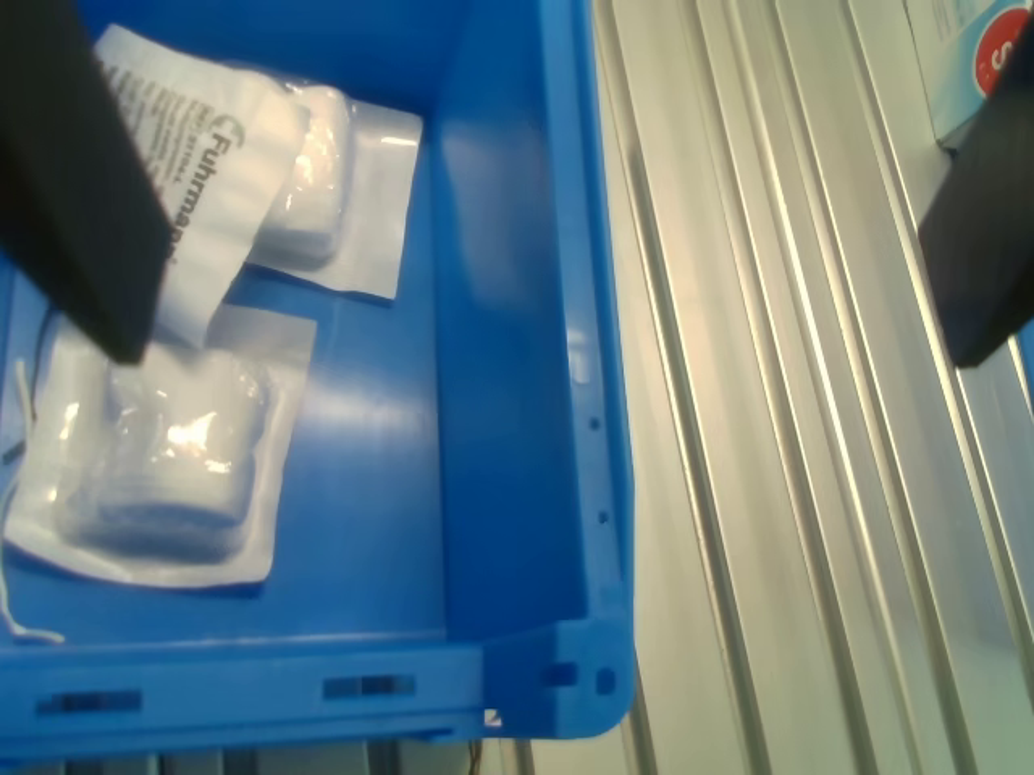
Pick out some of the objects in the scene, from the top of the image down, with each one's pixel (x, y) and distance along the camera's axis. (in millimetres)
- white packaged bandage: [218, 144], 264 mm
- white packaged bandage: [340, 220], 320 mm
- white string: [21, 383], 287 mm
- white packaged bandage: [165, 470], 261 mm
- blue plastic bin: [454, 548], 303 mm

